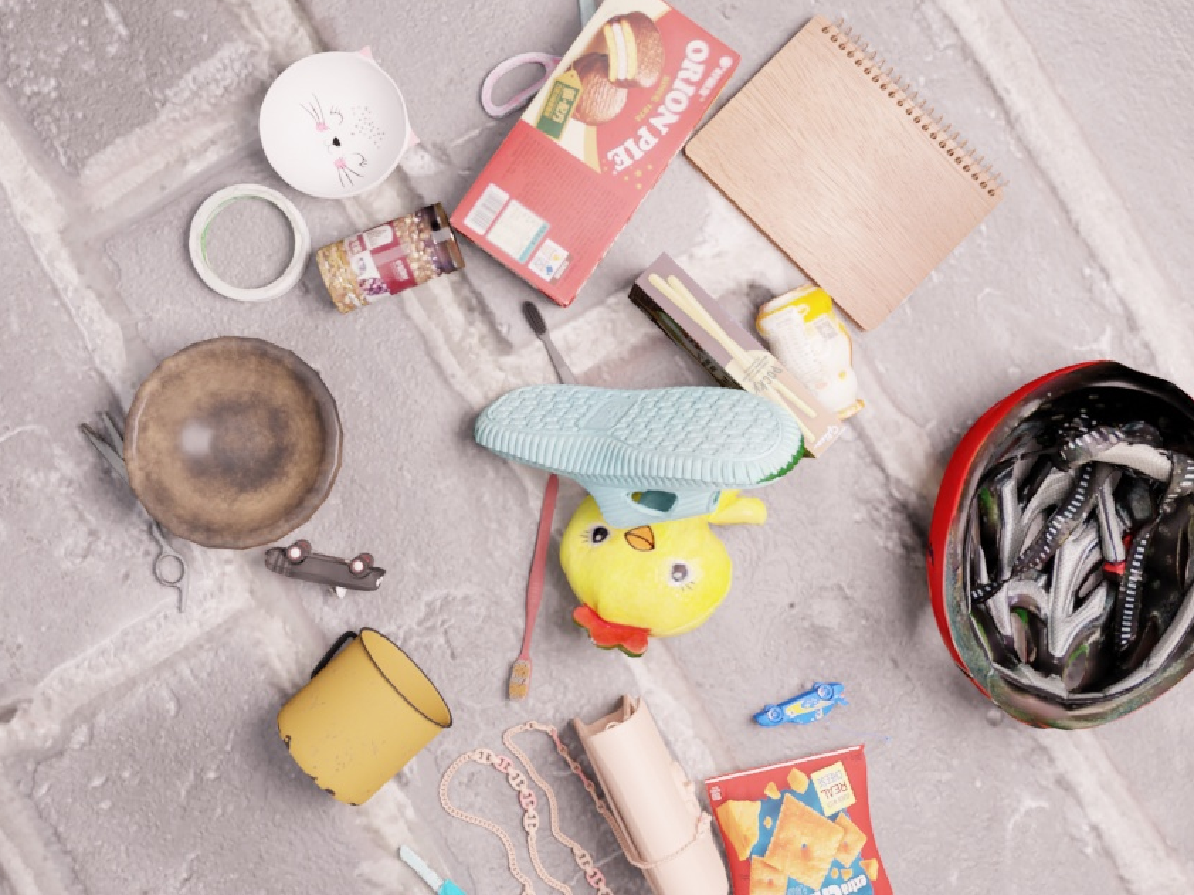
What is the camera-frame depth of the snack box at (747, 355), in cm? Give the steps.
Edges: (643, 271), (828, 447)
Real size parallel to the image plane ≈ 19.6 cm
Size in pixels = sqrt((828 - 643)^2 + (447 - 271)^2) = 255 px
Focal length ≈ 1300 px
Depth = focal length * real size / size in pixels = 1300 * 19.6 / 255 = 99.9 cm
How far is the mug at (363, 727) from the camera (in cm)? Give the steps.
Edges: (300, 769), (415, 662)
Real size parallel to the image plane ≈ 12.0 cm
Size in pixels = sqrt((415 - 300)^2 + (769 - 662)^2) = 157 px
Depth = focal length * real size / size in pixels = 1300 * 12.0 / 157 = 99.4 cm
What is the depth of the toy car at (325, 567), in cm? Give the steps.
Edges: (264, 552), (383, 577)
Real size parallel to the image plane ≈ 9.5 cm
Size in pixels = sqrt((383 - 264)^2 + (577 - 552)^2) = 122 px
Depth = focal length * real size / size in pixels = 1300 * 9.5 / 122 = 101.2 cm
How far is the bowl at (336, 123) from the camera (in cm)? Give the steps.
Edges: (258, 135), (415, 136)
Real size parallel to the image plane ≈ 12.3 cm
Size in pixels = sqrt((415 - 258)^2 + (136 - 135)^2) = 157 px
Depth = focal length * real size / size in pixels = 1300 * 12.3 / 157 = 101.8 cm
